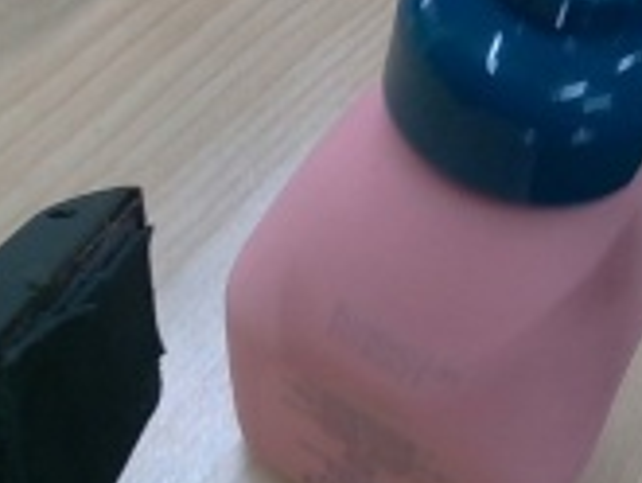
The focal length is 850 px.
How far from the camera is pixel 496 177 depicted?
0.104 metres

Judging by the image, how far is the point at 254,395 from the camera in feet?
0.538

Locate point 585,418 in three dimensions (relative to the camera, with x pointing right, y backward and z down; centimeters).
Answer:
(4.2, -13.0, 2.8)

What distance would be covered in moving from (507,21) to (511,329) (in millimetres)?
43

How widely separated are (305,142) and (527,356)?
14.7 cm

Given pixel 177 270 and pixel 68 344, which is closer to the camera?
pixel 68 344

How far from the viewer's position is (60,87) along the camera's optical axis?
0.852ft

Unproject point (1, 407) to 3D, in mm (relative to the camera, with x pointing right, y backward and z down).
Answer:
(-27, -75, 14)

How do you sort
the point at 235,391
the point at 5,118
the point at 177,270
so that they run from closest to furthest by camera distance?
1. the point at 235,391
2. the point at 177,270
3. the point at 5,118

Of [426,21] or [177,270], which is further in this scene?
[177,270]

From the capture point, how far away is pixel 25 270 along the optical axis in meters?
0.088

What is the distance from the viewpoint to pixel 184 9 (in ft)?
0.922

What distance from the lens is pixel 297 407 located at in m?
0.153

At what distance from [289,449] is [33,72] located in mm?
151

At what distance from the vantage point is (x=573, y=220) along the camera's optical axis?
0.110 m

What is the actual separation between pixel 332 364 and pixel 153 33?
0.175 m

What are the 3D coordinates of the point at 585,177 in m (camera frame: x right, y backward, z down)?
(0.033, -0.103, -0.008)

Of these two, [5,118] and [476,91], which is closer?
[476,91]

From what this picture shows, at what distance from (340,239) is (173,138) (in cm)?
14.1

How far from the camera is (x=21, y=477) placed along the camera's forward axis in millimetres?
78

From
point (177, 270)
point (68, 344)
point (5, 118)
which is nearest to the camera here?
point (68, 344)

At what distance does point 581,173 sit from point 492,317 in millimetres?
25

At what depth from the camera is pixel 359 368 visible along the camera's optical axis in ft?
0.419
